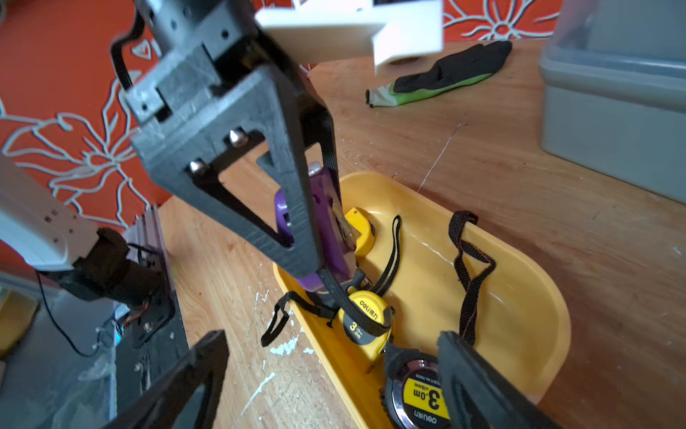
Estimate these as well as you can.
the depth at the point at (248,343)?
306 mm
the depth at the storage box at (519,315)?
210 mm
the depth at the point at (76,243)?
325 mm
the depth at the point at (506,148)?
313 mm
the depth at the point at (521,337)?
201 mm
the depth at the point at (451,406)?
90 mm
